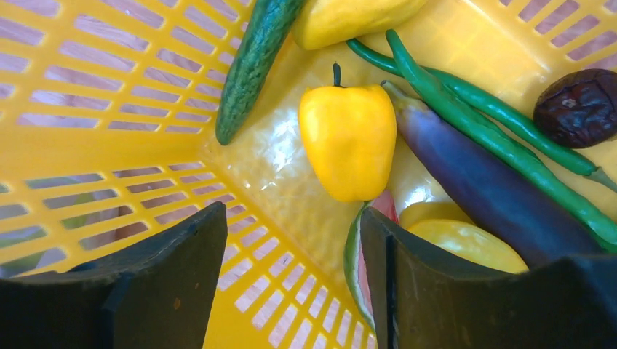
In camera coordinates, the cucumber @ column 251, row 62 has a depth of 22.9 centimetres.
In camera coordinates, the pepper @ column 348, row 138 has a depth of 20.9 centimetres.
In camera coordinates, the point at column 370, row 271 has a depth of 12.3 centimetres.
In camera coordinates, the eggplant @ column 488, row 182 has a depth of 21.3 centimetres.
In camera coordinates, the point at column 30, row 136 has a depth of 16.6 centimetres.
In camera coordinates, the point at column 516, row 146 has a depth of 22.5 centimetres.
